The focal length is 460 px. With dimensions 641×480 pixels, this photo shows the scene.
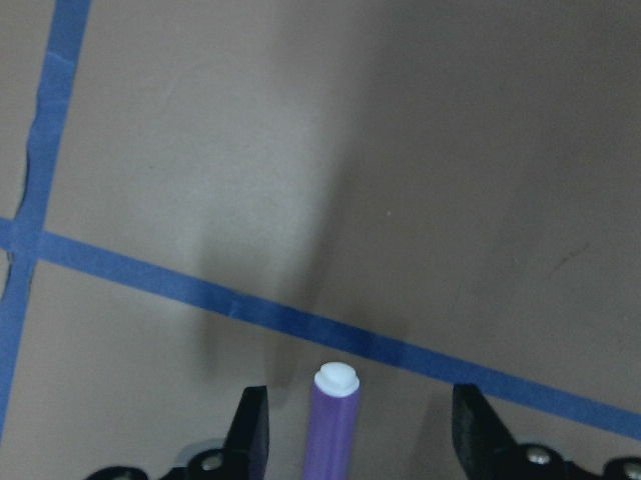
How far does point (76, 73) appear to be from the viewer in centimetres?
14.1

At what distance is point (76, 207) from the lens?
0.150 m

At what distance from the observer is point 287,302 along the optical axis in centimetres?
15.8

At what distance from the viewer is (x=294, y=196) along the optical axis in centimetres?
15.0

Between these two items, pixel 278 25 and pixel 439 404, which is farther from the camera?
pixel 439 404

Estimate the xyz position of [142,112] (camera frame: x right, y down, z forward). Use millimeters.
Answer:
(-56, -40, 144)

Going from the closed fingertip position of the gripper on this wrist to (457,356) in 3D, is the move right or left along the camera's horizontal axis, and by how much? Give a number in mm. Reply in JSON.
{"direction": "right", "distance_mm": 35}

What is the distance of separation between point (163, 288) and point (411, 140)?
9.5 cm

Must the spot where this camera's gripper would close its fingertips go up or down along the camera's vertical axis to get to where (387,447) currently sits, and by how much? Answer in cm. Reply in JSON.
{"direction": "down", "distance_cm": 1.9}

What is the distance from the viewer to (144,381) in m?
0.164

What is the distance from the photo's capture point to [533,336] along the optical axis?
163 millimetres

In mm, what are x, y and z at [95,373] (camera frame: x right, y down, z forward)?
(-80, 46, 163)

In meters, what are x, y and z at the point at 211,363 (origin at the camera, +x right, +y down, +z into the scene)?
(-0.039, 0.043, 0.163)

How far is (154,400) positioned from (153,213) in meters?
0.068

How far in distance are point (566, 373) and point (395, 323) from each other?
0.065 m

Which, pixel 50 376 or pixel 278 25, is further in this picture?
pixel 50 376

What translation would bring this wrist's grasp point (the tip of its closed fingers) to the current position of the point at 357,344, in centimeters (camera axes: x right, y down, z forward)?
(-0.1, -2.2, 0.2)

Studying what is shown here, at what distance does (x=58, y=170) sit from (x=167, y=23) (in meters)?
0.058

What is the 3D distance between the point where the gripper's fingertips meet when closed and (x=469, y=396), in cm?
4.0

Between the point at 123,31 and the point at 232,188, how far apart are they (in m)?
0.056

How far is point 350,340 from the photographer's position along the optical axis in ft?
0.531

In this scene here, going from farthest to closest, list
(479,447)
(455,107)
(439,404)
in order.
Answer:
(439,404), (455,107), (479,447)

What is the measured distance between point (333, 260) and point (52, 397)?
0.366 feet

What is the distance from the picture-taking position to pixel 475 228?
15.4 cm

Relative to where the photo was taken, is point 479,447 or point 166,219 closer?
point 479,447

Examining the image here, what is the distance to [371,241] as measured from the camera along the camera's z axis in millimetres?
154

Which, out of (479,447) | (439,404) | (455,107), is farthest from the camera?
(439,404)
